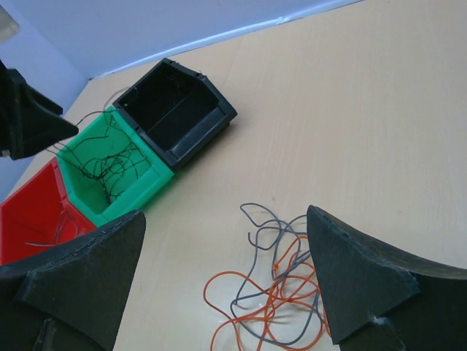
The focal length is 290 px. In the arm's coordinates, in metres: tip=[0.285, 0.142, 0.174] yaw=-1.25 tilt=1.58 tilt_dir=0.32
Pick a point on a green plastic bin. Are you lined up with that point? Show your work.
Green plastic bin: at (112, 173)
Where the gripper would land if it went straight down: (306, 301)
Error right in the image ~ -0.289 m
Error up in the image ~ 0.244 m
Image right, in the arm's axes = (cos(yaw), sin(yaw)) = (cos(-1.25), sin(-1.25)) = (0.315, -0.949)
Image up, in the arm's axes = (-sin(yaw), cos(yaw)) = (0.949, 0.315)
Move = error right * image right + error up * image up = -0.289 * (0.315, -0.949) + 0.244 * (0.949, 0.315) = (0.141, 0.351) m
Target = tip + move = (0.285, 0.142) + (0.141, 0.351) = (0.426, 0.493) m
Distance to move = sqrt(0.141**2 + 0.351**2) = 0.378 m
Lined up (within 0.02 m)? 0.378 >= 0.02, so no
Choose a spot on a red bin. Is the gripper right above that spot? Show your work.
Red bin: at (39, 219)
Where the gripper would land if it went straight down: (306, 301)
Error right in the image ~ -0.399 m
Error up in the image ~ 0.169 m
Image right, in the arm's axes = (cos(yaw), sin(yaw)) = (cos(-1.25), sin(-1.25)) = (0.315, -0.949)
Image up, in the arm's axes = (-sin(yaw), cos(yaw)) = (0.949, 0.315)
Move = error right * image right + error up * image up = -0.399 * (0.315, -0.949) + 0.169 * (0.949, 0.315) = (0.035, 0.432) m
Target = tip + move = (0.285, 0.142) + (0.035, 0.432) = (0.320, 0.574) m
Distance to move = sqrt(0.035**2 + 0.432**2) = 0.433 m
Lined up (within 0.02 m)? 0.433 >= 0.02, so no
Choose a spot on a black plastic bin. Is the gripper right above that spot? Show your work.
Black plastic bin: at (174, 107)
Where the gripper would land if it went straight down: (306, 301)
Error right in the image ~ -0.177 m
Error up in the image ~ 0.357 m
Image right, in the arm's axes = (cos(yaw), sin(yaw)) = (cos(-1.25), sin(-1.25)) = (0.315, -0.949)
Image up, in the arm's axes = (-sin(yaw), cos(yaw)) = (0.949, 0.315)
Move = error right * image right + error up * image up = -0.177 * (0.315, -0.949) + 0.357 * (0.949, 0.315) = (0.283, 0.280) m
Target = tip + move = (0.285, 0.142) + (0.283, 0.280) = (0.568, 0.422) m
Distance to move = sqrt(0.283**2 + 0.280**2) = 0.398 m
Lined up (within 0.02 m)? 0.398 >= 0.02, so no
